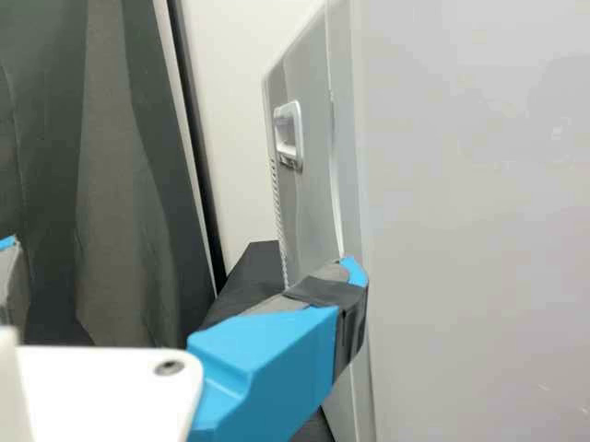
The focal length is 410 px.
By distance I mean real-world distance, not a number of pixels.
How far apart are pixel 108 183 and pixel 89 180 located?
0.112 ft

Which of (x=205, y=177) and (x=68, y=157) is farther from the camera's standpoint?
(x=205, y=177)

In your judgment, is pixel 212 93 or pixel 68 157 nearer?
pixel 68 157

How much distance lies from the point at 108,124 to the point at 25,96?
149 millimetres

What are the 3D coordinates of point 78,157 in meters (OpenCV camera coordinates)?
(-0.432, -0.132, 0.838)

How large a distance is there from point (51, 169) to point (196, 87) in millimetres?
451

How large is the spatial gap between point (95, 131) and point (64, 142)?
62 mm

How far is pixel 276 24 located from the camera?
110.0 cm

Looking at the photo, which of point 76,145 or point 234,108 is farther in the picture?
point 234,108

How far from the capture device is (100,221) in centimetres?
85.6

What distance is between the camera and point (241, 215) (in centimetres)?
121.4

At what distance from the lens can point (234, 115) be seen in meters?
1.14

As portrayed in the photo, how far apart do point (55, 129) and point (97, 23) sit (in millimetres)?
229

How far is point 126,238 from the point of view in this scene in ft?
2.88

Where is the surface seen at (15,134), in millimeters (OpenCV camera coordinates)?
(-528, -167, 793)

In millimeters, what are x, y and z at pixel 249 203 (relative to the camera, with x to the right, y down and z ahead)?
(-128, -55, 1207)

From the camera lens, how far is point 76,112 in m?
0.83

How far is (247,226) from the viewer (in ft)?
4.03

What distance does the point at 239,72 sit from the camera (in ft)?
3.65

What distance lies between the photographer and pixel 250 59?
3.637 ft

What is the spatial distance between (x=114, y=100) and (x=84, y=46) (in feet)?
0.38
